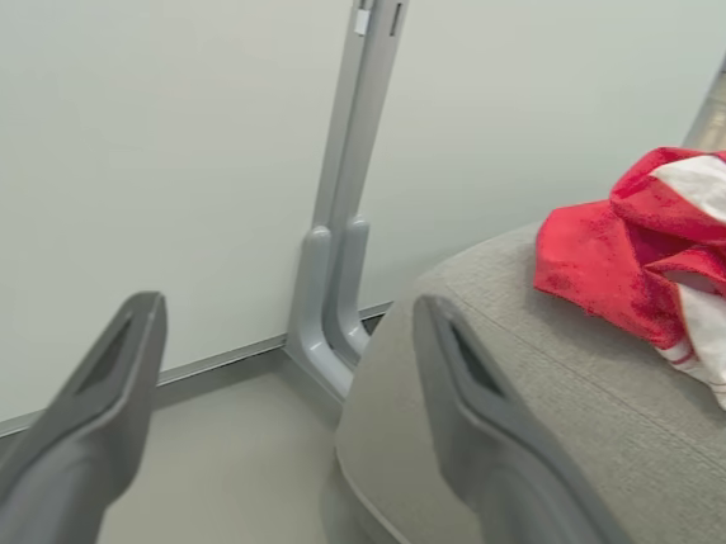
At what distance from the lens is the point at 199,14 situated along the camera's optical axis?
1.868ft

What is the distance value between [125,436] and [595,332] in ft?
1.437

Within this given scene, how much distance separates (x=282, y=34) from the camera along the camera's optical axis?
2.101 ft

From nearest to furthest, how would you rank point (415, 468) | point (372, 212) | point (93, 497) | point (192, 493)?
1. point (93, 497)
2. point (415, 468)
3. point (192, 493)
4. point (372, 212)

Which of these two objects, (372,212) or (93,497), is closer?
(93,497)

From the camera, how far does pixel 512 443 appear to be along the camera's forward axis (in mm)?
87

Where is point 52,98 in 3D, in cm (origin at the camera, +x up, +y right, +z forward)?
(15.2, -26.5, 50.8)

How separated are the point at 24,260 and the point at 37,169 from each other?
9.2cm

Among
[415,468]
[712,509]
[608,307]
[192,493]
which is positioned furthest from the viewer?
[192,493]

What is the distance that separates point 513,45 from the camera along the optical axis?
889mm

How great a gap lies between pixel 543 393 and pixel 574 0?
683 mm

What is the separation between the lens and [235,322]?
2.569ft

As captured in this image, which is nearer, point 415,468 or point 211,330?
point 415,468

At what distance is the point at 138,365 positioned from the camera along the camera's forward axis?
0.091 metres

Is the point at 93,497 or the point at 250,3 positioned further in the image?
the point at 250,3

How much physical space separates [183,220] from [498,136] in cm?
51.9

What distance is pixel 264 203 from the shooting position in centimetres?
72.6

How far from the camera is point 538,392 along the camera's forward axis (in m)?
0.460

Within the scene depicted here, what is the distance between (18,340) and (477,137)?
67.7 centimetres

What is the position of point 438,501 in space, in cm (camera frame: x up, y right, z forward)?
(-19.1, 6.4, 50.7)

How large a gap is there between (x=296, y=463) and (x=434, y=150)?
0.466m

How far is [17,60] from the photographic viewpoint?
1.564ft

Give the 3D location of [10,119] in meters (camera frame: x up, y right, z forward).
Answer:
(0.131, -0.296, 0.492)
